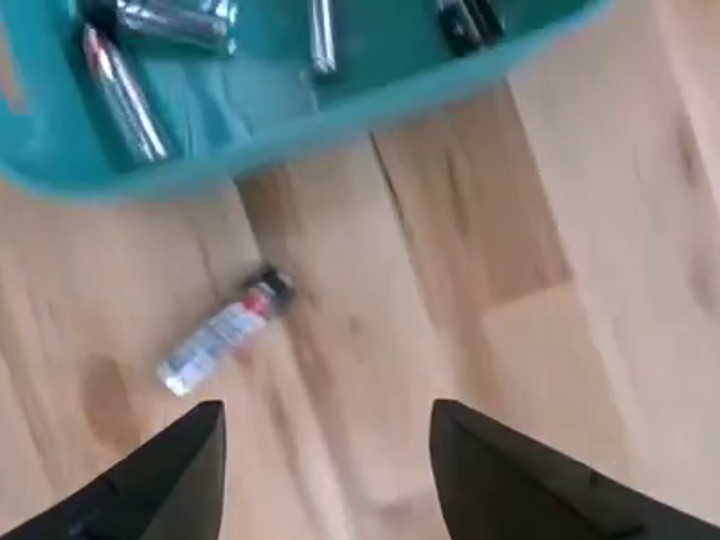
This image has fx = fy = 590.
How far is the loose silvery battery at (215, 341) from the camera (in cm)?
19.4
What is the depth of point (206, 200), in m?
0.188
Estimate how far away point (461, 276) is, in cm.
17.8
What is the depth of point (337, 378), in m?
0.186
